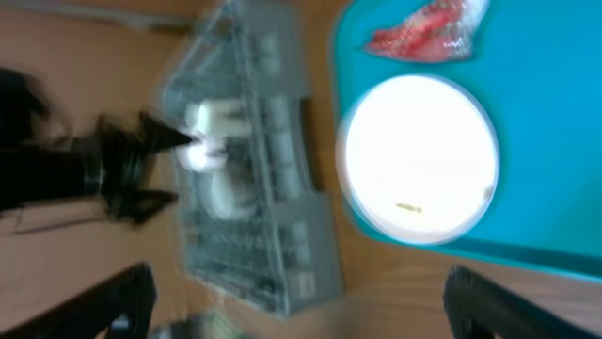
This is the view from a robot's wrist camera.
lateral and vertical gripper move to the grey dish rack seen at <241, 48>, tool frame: 9 cm to the left, then 5 cm up.
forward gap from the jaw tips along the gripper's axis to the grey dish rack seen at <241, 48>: 40 cm.
